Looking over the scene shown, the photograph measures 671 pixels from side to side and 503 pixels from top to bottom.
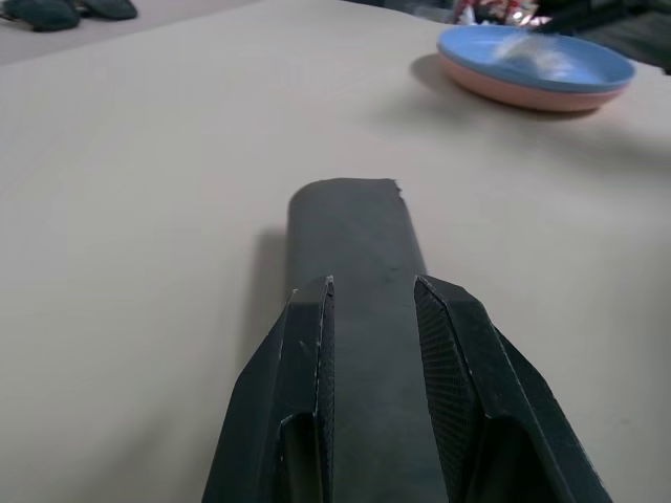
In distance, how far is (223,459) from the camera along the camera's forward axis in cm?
5.6

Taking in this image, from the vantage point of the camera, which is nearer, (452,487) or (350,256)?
(452,487)

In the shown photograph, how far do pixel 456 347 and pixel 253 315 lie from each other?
0.120 m

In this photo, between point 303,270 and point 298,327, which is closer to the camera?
point 298,327

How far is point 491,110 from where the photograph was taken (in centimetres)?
36.0

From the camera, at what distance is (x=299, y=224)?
0.177 m

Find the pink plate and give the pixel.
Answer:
[523, 97]

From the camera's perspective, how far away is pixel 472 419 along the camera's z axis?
61mm

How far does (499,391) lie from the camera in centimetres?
6.2

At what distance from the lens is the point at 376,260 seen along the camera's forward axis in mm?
160

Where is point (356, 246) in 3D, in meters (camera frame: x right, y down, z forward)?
(0.008, -0.003, 0.166)

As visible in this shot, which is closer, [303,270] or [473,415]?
[473,415]

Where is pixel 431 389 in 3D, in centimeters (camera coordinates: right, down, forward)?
(1.9, 2.7, 8.1)

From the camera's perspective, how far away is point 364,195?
19.2cm

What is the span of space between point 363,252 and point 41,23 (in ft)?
1.629

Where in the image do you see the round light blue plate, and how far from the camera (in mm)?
(535, 66), 391 mm

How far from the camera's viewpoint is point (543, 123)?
35.1 cm

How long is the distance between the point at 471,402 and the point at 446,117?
32.0cm
